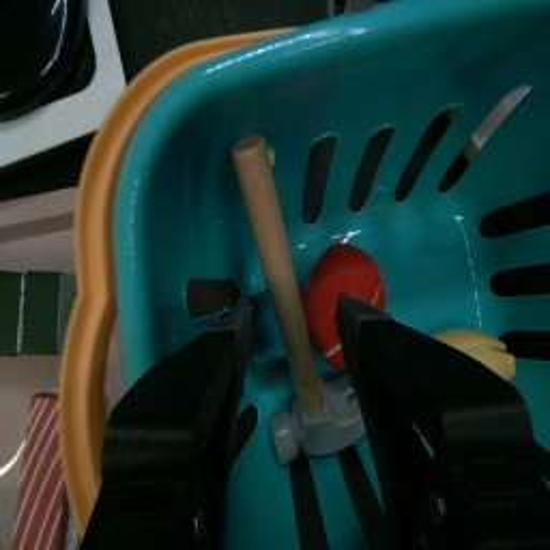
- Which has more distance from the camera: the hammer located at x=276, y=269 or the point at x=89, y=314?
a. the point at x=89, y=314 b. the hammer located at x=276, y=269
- b.
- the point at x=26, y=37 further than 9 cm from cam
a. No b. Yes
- b.
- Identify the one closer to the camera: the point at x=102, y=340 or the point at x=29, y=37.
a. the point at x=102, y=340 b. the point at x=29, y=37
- a.
